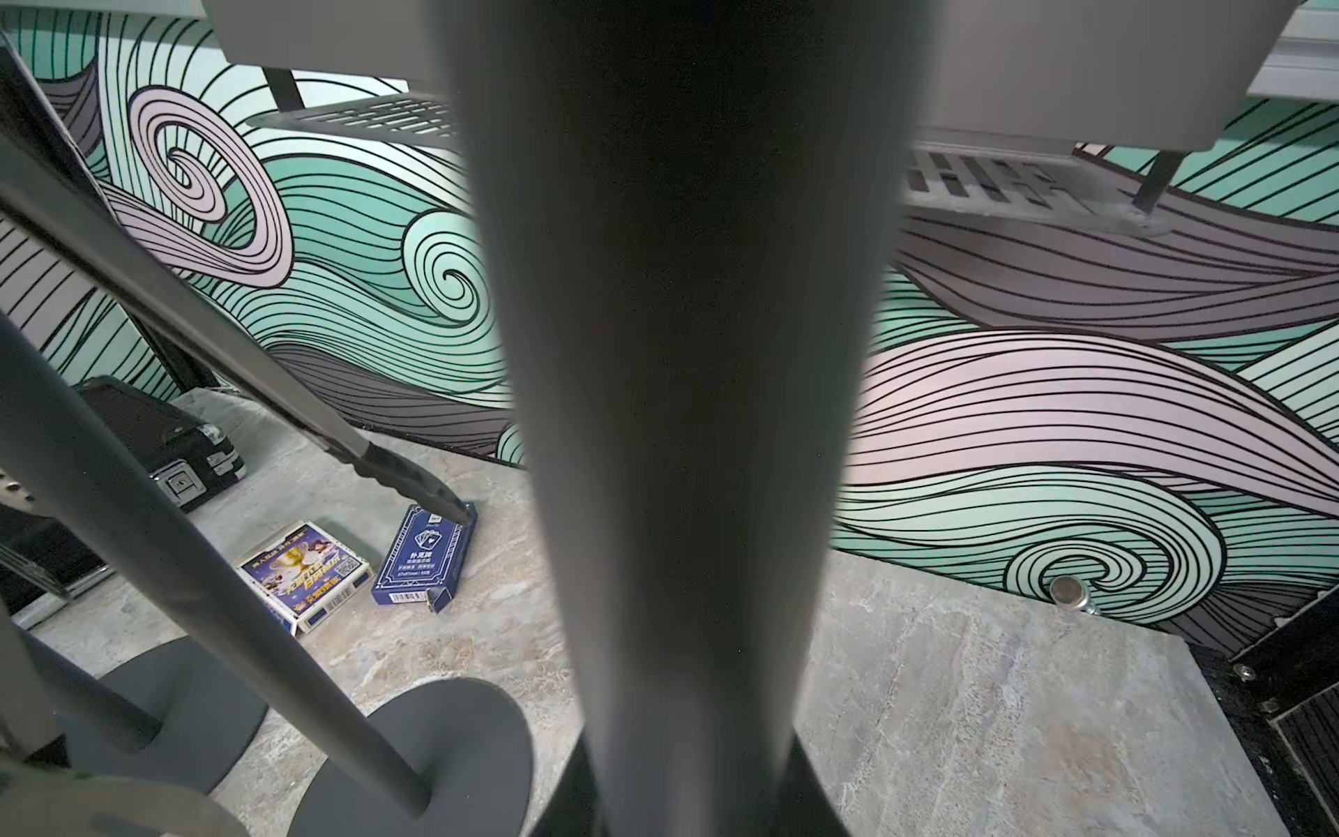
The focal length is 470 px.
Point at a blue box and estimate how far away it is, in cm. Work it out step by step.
Position in the image: (425, 559)
Edges: (392, 543), (462, 564)
Apparent size = √((462 − 392)² + (564 − 543)²) = 73 px
Actual size ≈ 6.6 cm
Depth = focal length × actual size / apparent size = 470 × 6.6 / 73 = 42.5 cm
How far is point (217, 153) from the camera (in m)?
0.460
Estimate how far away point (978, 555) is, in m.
0.439
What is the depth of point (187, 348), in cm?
12.7
